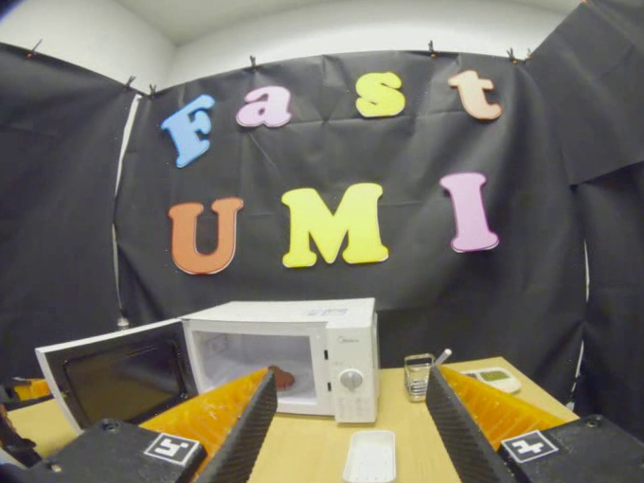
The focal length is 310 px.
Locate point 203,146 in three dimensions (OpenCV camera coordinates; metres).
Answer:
(-0.484, -0.439, 1.113)

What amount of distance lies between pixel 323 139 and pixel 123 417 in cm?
112.6

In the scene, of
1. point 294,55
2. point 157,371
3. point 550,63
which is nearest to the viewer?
point 157,371

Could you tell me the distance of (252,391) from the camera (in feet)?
0.398

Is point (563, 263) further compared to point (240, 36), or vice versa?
point (240, 36)

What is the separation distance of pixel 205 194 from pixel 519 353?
4.331ft

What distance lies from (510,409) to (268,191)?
107.4 cm

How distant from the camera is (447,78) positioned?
102.7 centimetres

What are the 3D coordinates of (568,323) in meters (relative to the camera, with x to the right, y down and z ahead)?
(0.868, 0.321, 0.773)

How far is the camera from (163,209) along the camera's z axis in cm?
107.2

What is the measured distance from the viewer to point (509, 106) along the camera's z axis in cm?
92.8

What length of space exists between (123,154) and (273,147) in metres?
0.667

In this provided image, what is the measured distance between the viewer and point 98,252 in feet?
3.073

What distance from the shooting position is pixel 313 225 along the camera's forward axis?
3.434ft

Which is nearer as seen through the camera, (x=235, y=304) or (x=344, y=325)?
(x=344, y=325)

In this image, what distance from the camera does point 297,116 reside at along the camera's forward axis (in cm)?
111.6

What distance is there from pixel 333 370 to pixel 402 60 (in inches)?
53.21

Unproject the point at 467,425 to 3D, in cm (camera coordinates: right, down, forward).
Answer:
(5.1, 7.4, 8.0)

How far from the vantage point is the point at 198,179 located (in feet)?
3.623

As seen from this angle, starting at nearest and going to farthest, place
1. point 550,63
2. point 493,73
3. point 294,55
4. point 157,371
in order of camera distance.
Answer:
1. point 157,371
2. point 550,63
3. point 493,73
4. point 294,55

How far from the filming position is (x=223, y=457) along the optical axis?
0.068 metres

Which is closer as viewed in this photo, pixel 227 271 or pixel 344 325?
pixel 344 325

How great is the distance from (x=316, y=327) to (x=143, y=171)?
1032mm
